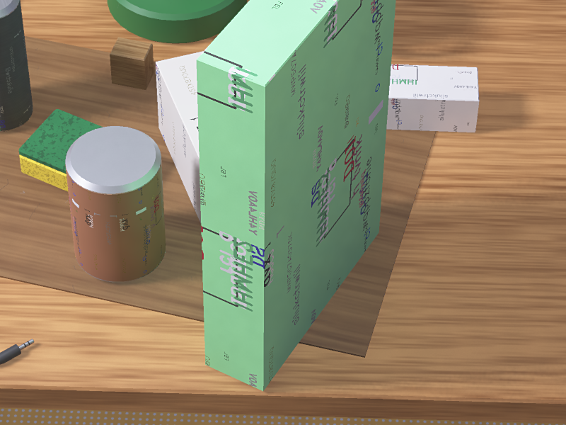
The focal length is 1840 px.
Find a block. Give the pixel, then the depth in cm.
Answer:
(131, 63), 161.4 cm

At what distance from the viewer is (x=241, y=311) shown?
1349 millimetres

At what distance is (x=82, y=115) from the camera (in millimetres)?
1611

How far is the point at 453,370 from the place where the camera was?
1.423 meters

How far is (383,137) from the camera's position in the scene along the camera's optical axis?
4.704 ft

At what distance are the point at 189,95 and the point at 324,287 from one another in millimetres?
203

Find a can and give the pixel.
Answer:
(116, 203)

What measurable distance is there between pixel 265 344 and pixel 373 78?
8.37 inches

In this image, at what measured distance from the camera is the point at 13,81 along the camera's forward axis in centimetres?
155.5

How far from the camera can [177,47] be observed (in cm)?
167.6

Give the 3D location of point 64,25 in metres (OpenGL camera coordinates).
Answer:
(-0.202, 0.172, -1.696)

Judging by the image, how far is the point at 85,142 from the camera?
4.696ft

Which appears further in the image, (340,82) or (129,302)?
(129,302)

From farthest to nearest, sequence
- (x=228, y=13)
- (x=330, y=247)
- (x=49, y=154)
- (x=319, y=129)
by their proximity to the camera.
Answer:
(x=228, y=13) > (x=49, y=154) > (x=330, y=247) > (x=319, y=129)

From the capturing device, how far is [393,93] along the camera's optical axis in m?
1.579

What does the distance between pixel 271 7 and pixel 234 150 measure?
9.8 centimetres

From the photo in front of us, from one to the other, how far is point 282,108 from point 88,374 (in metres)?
0.315

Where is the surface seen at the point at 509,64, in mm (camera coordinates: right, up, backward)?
(205, 133, -1666)
